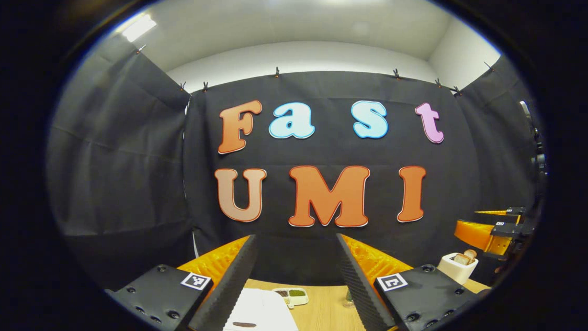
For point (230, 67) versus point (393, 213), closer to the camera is point (393, 213).
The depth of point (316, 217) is 72.6 cm.
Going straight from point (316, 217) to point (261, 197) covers 29.5 cm.
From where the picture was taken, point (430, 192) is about 57.3 cm away.
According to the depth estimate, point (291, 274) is 69.8 cm from the camera.
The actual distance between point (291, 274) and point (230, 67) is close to 193.9 cm.
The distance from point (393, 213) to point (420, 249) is 26.0 cm.
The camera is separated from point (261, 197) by 81.7 cm.
